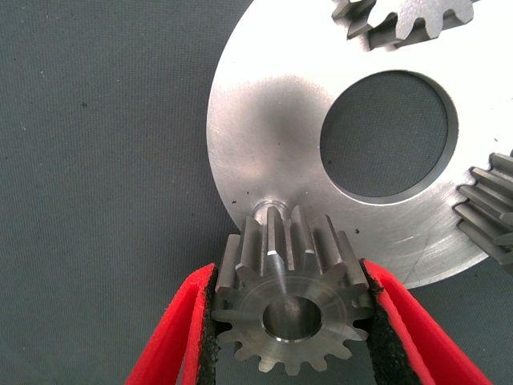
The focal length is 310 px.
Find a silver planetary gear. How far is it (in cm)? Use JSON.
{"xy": [292, 286], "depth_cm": 7.8}
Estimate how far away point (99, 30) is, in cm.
11.4
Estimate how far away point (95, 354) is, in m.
0.175
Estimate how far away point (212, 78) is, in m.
0.116
